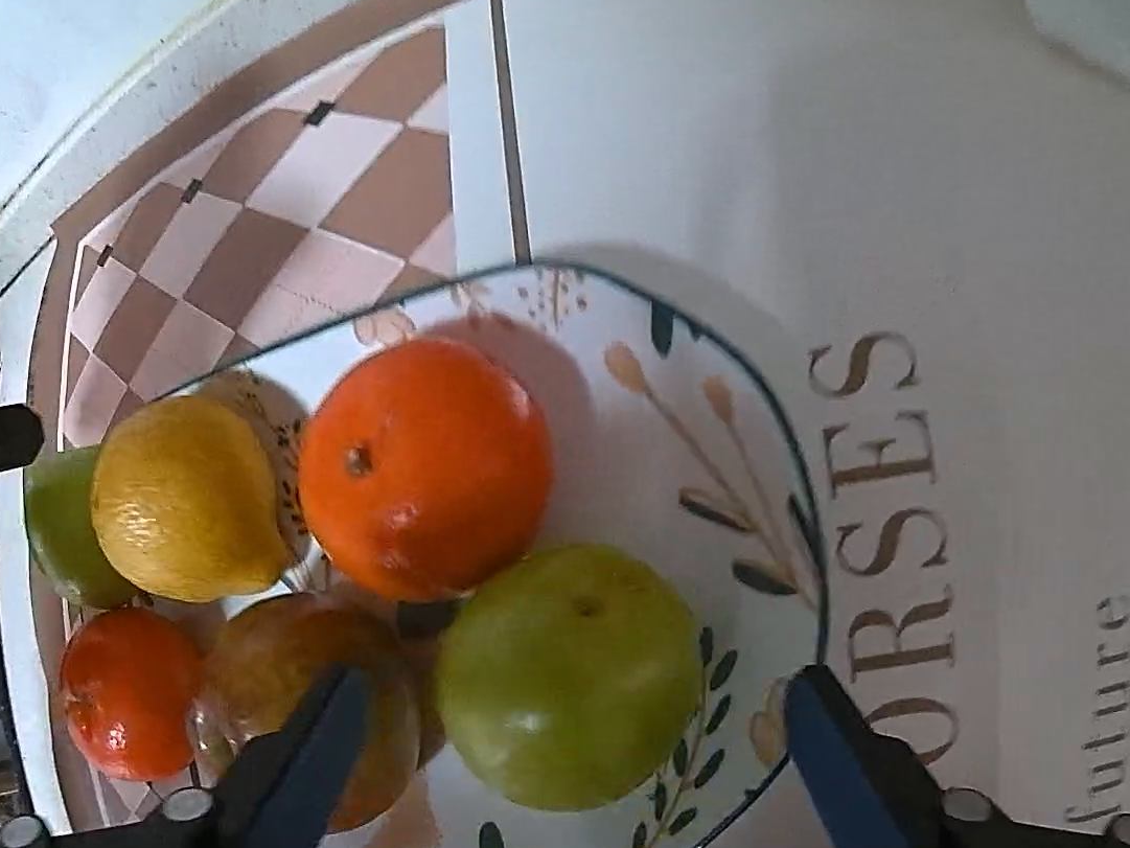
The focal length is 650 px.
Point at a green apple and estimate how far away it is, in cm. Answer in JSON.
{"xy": [569, 680], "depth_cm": 9.8}
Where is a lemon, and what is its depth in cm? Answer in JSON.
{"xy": [186, 486], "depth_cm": 14.6}
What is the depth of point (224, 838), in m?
0.06
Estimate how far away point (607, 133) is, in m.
0.17
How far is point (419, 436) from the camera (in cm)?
12.7
